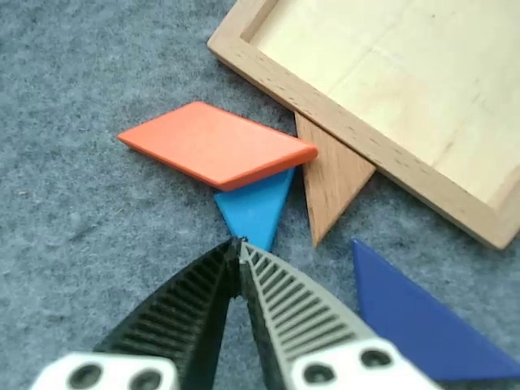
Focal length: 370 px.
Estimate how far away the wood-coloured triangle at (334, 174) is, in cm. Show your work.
Physical size ≈ 2.3 cm
Edges: (303, 179), (374, 170)
Size in the image = √((374 − 303)² + (179 − 170)²) = 72 px
Depth = focal length × physical size / size in the image = 370 × 2.3 / 72 = 11.8 cm
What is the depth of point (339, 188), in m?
0.120
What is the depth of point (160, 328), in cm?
8.6
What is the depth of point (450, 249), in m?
0.122
